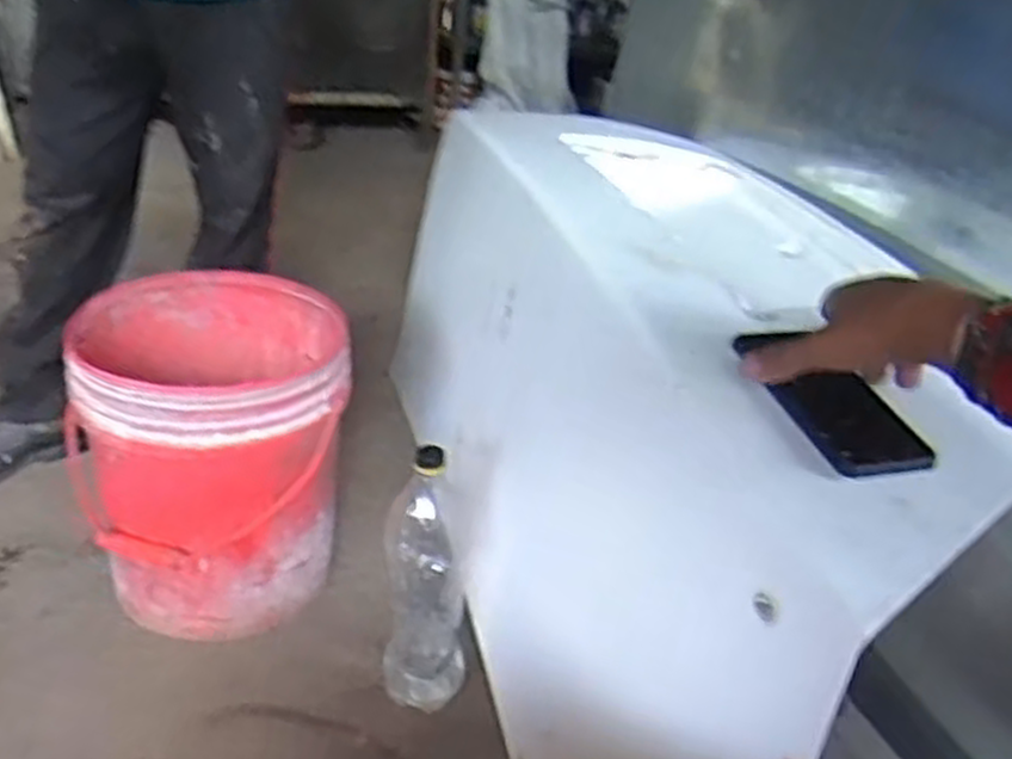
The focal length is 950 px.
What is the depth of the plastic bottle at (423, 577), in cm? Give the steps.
Edge pixels: (425, 444), (425, 712)
Actual size ~ 28.7 cm
Apparent size = 712 - 444 = 268 px
Distance from the camera = focal length * actual size / apparent size = 950 * 28.7 / 268 = 101.7 cm
